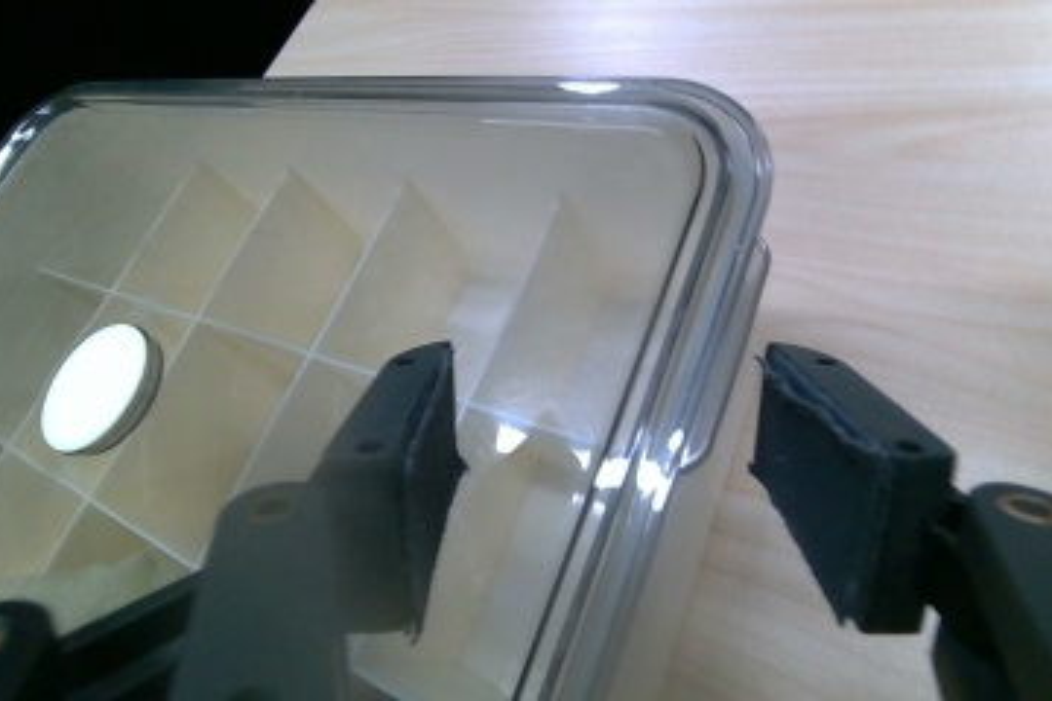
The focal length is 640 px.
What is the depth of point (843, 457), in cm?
7.6
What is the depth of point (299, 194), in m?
0.23
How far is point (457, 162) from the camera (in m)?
0.18
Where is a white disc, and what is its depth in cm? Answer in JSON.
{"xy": [100, 387], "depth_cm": 15.9}
